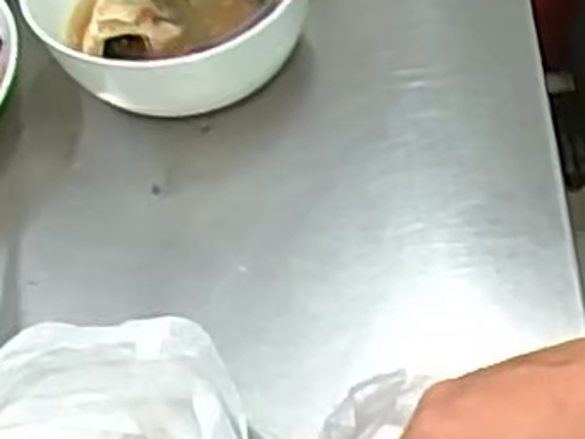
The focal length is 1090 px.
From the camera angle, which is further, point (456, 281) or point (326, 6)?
point (326, 6)

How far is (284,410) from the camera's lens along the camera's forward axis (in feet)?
1.952

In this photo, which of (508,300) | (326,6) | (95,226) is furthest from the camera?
(326,6)

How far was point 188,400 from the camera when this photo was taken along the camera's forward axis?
20.58 inches

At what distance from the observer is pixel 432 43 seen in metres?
0.754

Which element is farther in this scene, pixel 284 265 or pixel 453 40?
pixel 453 40

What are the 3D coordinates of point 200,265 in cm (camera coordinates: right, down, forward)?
(-5.4, 2.8, 66.4)

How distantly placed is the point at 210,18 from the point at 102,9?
7.2 centimetres

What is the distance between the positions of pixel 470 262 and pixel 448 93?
0.136m

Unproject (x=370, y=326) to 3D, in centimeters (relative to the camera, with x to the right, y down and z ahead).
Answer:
(4.5, 6.2, 62.8)

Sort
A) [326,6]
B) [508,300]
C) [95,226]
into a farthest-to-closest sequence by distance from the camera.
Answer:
1. [326,6]
2. [95,226]
3. [508,300]

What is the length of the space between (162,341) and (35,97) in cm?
31.2

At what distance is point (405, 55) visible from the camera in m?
0.747

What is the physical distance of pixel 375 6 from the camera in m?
0.773

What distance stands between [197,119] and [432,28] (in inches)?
6.94

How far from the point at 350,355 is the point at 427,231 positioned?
90mm

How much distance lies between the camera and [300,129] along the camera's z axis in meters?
0.722

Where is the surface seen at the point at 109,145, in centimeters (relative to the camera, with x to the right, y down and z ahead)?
(-11.7, -4.7, 73.0)

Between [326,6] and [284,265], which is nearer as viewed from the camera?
[284,265]

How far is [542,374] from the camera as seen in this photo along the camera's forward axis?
395 mm

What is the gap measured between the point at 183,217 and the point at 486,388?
12.90 inches

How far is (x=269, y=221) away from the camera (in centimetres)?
67.5

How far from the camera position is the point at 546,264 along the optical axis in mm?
635
